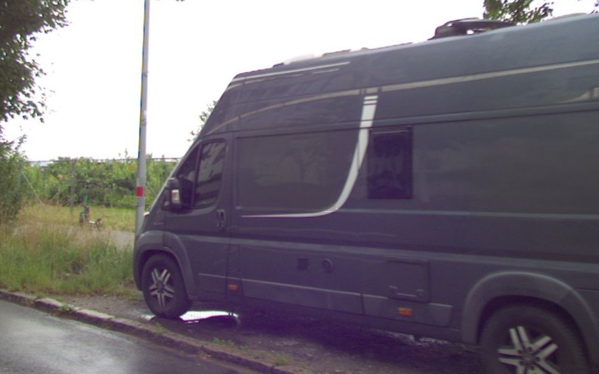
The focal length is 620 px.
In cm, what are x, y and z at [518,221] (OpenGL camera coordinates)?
(152, -23, -443)

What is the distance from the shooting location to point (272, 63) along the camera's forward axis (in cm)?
609

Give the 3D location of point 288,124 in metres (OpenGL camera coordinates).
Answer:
(-0.10, 0.56, -5.71)

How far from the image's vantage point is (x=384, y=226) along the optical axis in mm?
5064

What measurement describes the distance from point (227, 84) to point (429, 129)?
7.84ft

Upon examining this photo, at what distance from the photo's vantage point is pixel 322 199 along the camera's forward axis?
544 cm

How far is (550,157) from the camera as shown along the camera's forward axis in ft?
14.3

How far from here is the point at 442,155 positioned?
4761 mm

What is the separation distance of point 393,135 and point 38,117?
1053cm

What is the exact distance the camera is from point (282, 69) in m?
5.85

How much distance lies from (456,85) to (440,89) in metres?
0.13

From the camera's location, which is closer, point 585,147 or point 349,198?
point 585,147

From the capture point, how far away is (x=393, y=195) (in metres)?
5.05

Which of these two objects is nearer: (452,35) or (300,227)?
(452,35)

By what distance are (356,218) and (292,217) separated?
0.68 meters

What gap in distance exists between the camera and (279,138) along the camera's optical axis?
576 cm

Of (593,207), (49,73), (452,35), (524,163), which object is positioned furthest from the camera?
(49,73)

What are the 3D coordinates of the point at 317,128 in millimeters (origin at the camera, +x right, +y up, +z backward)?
(156, 503, -5495)

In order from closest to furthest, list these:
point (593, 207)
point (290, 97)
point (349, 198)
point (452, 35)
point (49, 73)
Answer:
point (593, 207) < point (452, 35) < point (349, 198) < point (290, 97) < point (49, 73)

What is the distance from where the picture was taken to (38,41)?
12462 mm

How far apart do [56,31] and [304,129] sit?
9.11 meters

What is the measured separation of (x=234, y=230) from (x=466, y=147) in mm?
2424

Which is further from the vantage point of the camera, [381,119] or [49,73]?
[49,73]
